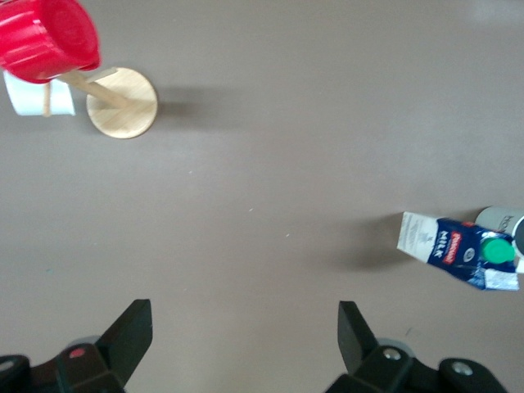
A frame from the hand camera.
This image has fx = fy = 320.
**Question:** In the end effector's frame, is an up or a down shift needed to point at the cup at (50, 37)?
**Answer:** up

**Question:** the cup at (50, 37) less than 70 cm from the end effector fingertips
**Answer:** yes

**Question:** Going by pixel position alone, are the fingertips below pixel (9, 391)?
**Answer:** no

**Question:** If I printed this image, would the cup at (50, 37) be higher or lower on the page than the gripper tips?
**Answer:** higher

